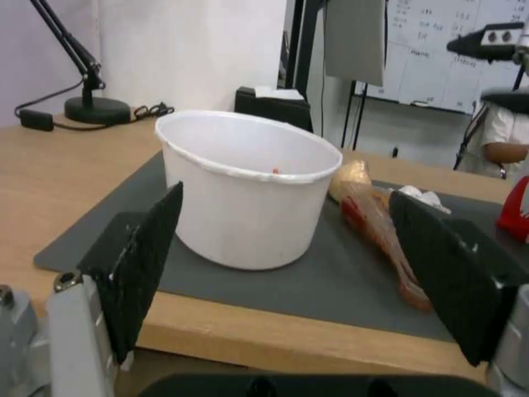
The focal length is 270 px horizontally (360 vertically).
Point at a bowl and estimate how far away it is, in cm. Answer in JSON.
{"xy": [248, 187], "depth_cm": 23.8}
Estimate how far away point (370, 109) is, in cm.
291.2
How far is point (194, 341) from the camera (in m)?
0.229
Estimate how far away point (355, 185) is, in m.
0.413
